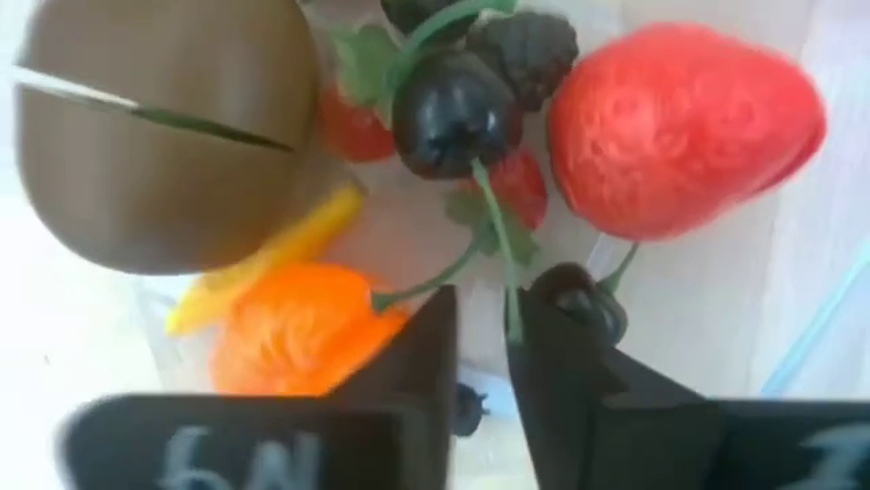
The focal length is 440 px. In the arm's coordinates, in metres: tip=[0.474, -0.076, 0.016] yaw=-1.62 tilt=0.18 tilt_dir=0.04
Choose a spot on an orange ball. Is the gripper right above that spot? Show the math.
Orange ball: at (306, 334)
Spot straight below the gripper: (469, 284)
Gap right in the picture: about -0.040 m
Gap up in the picture: about -0.001 m
Picture right, in the arm's axes = (cos(yaw), sin(yaw)) = (cos(-1.62), sin(-1.62)) = (-0.049, -0.999)
Picture up, in the arm's axes = (-sin(yaw), cos(yaw)) = (0.999, -0.049)
Move = gap right * picture right + gap up * picture up = -0.040 * (-0.049, -0.999) + (-0.001) * (0.999, -0.049) = (0.001, 0.040) m
Target = tip + move = (0.474, -0.076) + (0.001, 0.040) = (0.475, -0.036) m
Length of the move = sqrt(0.001^2 + 0.040^2) = 0.040 m
Lined up (within 0.02 m)? 0.040 >= 0.02, so no
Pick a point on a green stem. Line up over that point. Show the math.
Green stem: at (518, 327)
Spot straight below the gripper: (469, 284)
Gap right in the picture: about 0.007 m
Gap up in the picture: about 0.004 m
Picture right, in the arm's axes = (cos(yaw), sin(yaw)) = (cos(-1.62), sin(-1.62)) = (-0.049, -0.999)
Picture up, in the arm's axes = (-sin(yaw), cos(yaw)) = (0.999, -0.049)
Move = gap right * picture right + gap up * picture up = 0.007 * (-0.049, -0.999) + 0.004 * (0.999, -0.049) = (0.004, -0.007) m
Target = tip + move = (0.474, -0.076) + (0.004, -0.007) = (0.478, -0.083) m
Length of the move = sqrt(0.004^2 + (-0.007)^2) = 0.008 m
Lined up before the move (within 0.02 m)? 0.008 < 0.02, so yes
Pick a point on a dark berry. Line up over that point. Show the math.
Dark berry: at (524, 42)
Spot straight below the gripper: (469, 284)
Gap right in the picture: about 0.010 m
Gap up in the picture: about 0.066 m
Picture right, in the arm's axes = (cos(yaw), sin(yaw)) = (cos(-1.62), sin(-1.62)) = (-0.049, -0.999)
Picture up, in the arm's axes = (-sin(yaw), cos(yaw)) = (0.999, -0.049)
Move = gap right * picture right + gap up * picture up = 0.010 * (-0.049, -0.999) + 0.066 * (0.999, -0.049) = (0.065, -0.013) m
Target = tip + move = (0.474, -0.076) + (0.065, -0.013) = (0.539, -0.089) m
Length of the move = sqrt(0.065^2 + (-0.013)^2) = 0.066 m
Lined up before the move (within 0.02 m)? 0.066 >= 0.02, so no
